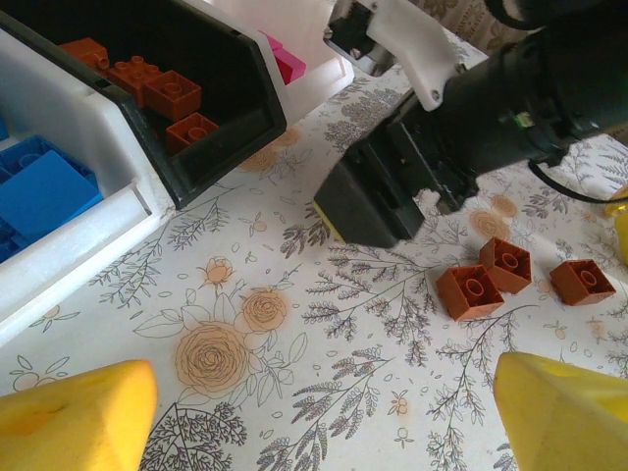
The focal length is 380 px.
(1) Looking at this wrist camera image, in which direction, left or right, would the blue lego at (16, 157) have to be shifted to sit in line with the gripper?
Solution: right
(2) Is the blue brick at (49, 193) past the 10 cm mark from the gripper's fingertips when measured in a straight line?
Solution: yes
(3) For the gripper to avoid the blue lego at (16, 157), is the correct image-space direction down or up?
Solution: down
